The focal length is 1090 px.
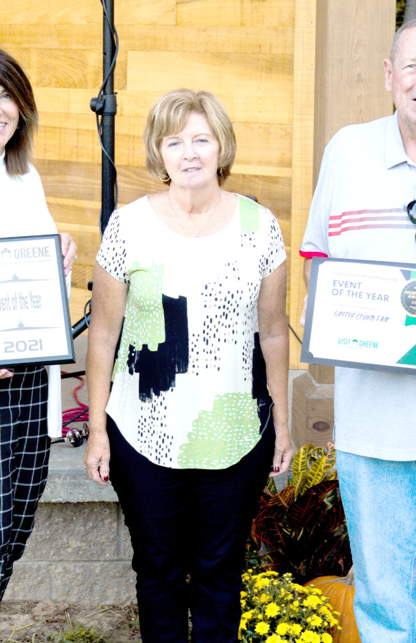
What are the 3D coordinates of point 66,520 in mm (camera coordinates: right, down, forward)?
(-489, 688, 3753)

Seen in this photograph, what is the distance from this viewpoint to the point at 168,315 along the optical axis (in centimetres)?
265

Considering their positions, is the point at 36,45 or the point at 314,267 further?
the point at 36,45

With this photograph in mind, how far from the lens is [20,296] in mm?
2564

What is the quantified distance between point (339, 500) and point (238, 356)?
1.04 m

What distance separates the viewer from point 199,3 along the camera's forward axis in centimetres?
527

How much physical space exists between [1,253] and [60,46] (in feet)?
11.5

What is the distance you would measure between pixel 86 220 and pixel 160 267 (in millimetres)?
3364

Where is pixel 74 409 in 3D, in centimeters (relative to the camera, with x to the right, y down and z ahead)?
(-51, 34, 419)

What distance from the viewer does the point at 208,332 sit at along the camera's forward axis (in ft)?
8.72

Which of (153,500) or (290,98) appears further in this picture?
(290,98)

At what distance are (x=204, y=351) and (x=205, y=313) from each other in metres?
0.09

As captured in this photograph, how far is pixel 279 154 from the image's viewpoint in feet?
17.0

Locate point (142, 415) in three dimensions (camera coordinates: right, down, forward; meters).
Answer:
(-0.16, 0.23, 2.72)

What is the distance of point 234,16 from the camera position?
5.18 metres

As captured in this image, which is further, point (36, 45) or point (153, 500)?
point (36, 45)

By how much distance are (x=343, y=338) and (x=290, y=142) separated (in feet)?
9.09

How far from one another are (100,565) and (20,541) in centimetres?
94

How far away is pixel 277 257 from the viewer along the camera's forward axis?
273 centimetres

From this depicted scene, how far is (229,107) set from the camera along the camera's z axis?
5.25 m

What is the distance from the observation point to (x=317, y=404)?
4163 mm
